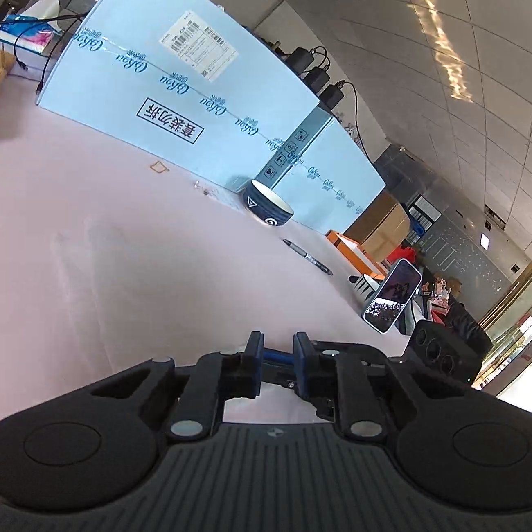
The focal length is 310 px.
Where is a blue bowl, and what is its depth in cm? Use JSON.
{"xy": [259, 198], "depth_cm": 58.5}
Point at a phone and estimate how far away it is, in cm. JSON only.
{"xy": [387, 303], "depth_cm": 58.5}
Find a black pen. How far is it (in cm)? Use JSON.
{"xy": [316, 261], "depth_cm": 64.4}
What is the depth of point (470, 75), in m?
2.08
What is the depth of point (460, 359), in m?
0.21
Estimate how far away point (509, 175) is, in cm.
303.8
